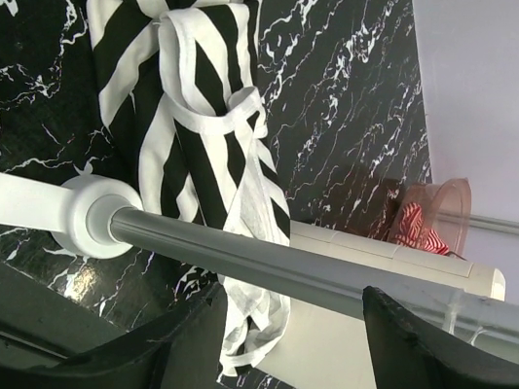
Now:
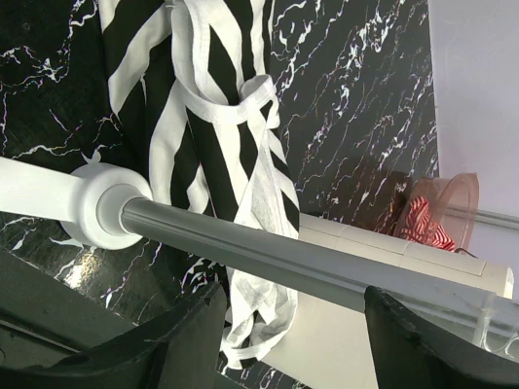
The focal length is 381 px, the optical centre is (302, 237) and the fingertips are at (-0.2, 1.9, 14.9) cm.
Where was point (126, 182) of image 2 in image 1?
[115, 192]
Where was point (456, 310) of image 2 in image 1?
[425, 307]
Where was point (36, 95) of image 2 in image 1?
[29, 111]
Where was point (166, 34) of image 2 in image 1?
[155, 50]
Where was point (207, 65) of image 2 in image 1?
[194, 78]
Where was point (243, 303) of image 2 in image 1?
[236, 310]
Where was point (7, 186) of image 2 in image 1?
[0, 198]
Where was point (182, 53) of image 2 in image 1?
[170, 68]
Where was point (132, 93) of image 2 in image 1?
[122, 107]
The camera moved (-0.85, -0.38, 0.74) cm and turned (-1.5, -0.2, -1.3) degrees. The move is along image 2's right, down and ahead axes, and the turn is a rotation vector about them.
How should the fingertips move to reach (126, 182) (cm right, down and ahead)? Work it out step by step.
Match in image 1: (115, 192)
Lens distortion: small
Without the rotation = (115, 192) rotated by (1.5, 0.2, 1.3) degrees = (117, 178)
Parallax in x = 117 - 126 = -9 px, too small to triangulate
Estimated depth: about 24.9 cm
Right of the camera = (x - centre x) * depth / focal length = (126 - 302) * 24.9 / 381 = -11.5 cm
Down from the camera = (y - centre y) * depth / focal length = (182 - 237) * 24.9 / 381 = -3.6 cm
From the fingertips = (right, down, depth) - fingertips = (-11.5, -3.6, 24.9) - (-0.2, 1.9, 14.9) = (-11.3, -5.5, 10.0) cm
Would the fingertips close on that exact spot? no
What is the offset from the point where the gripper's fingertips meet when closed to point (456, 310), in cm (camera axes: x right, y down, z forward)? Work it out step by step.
Match in image 1: (425, 307)
Lens distortion: small
Without the rotation = (425, 307) rotated by (1.5, 0.2, 1.3) degrees = (424, 300)
Parallax in x = 424 - 456 = -32 px
Pixels from centre = 424 - 302 = 122 px
Depth = (focal length * move right - pixels from centre * move ahead) / parallax = (381 * (-0.85) - 122 * 0.74) / (-32) = (-323.85 - 90.28) / (-32) = -414.13 / (-32) = 12.9 cm
Right of the camera = (x - centre x) * depth / focal length = (456 - 302) * 12.9 / 381 = 5.2 cm
Down from the camera = (y - centre y) * depth / focal length = (310 - 237) * 12.9 / 381 = 2.5 cm
From the fingertips = (right, down, depth) - fingertips = (5.2, 2.5, 12.9) - (-0.2, 1.9, 14.9) = (5.4, 0.6, -2.0) cm
Would the fingertips close on that exact spot? no
